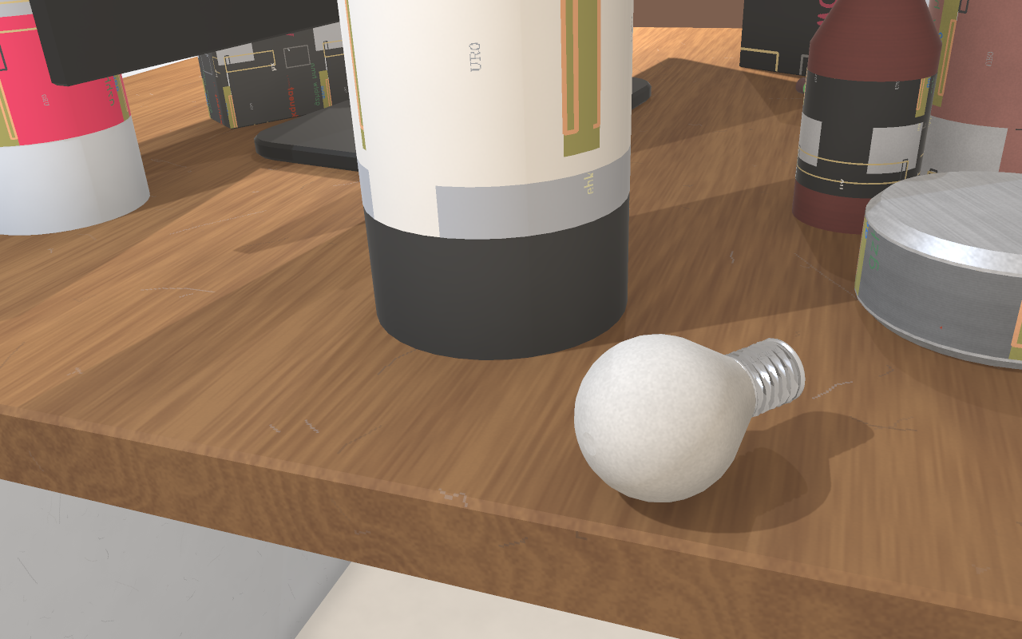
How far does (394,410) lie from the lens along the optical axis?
0.246 m

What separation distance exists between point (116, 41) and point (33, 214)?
11.4cm

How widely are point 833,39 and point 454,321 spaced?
18.4cm

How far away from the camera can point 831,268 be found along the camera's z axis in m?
0.319

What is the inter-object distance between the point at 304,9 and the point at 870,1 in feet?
0.773

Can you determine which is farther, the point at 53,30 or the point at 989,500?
the point at 53,30

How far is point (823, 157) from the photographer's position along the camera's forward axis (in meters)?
0.343

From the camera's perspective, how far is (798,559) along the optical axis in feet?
0.612

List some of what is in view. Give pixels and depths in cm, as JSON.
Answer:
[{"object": "bulb", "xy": [676, 410], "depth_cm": 18.4}]

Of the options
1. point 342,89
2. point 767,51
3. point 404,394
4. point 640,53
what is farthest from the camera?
point 640,53

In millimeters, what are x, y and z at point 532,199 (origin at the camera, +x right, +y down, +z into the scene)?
(6, -34, 248)

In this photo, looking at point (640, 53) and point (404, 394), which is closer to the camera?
point (404, 394)

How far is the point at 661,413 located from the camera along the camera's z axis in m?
0.184

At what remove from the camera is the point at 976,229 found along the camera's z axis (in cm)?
25.5

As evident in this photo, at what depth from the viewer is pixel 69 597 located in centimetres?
72.6

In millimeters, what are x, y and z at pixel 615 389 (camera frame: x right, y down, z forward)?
(23, 15, 189)

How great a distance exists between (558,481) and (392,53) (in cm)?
12.1

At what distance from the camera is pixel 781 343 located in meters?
0.216
